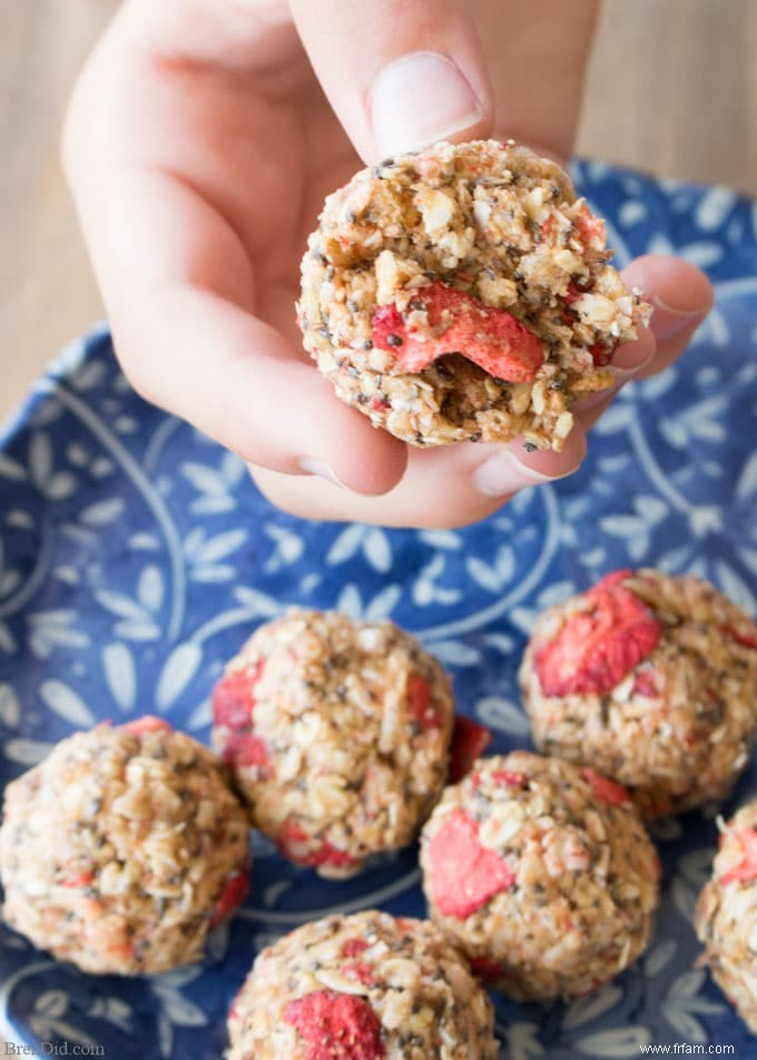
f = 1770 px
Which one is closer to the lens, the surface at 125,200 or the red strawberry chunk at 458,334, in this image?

The red strawberry chunk at 458,334.

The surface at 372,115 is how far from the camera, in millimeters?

Approximately 244 millimeters.

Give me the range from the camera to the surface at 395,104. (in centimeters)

Approximately 23.7 centimeters.

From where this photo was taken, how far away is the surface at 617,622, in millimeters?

Approximately 300 millimeters.

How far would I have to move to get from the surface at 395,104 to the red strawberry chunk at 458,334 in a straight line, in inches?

Approximately 1.7 inches.

